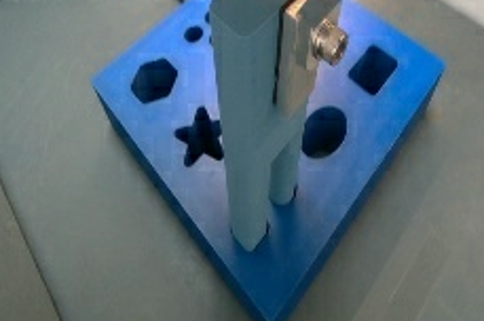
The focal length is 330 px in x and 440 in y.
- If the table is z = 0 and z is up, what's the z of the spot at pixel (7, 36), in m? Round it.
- around 0.00 m
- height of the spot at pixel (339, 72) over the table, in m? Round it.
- around 0.05 m
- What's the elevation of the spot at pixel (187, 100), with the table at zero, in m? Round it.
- around 0.05 m
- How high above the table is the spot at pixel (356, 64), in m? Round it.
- around 0.05 m
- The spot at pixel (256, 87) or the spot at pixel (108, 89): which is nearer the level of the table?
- the spot at pixel (108, 89)
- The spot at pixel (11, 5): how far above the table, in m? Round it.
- around 0.00 m
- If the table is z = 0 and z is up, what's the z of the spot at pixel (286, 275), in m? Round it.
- around 0.05 m
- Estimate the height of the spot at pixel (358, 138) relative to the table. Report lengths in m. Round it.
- around 0.05 m
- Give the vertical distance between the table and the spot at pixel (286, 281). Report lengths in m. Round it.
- around 0.05 m
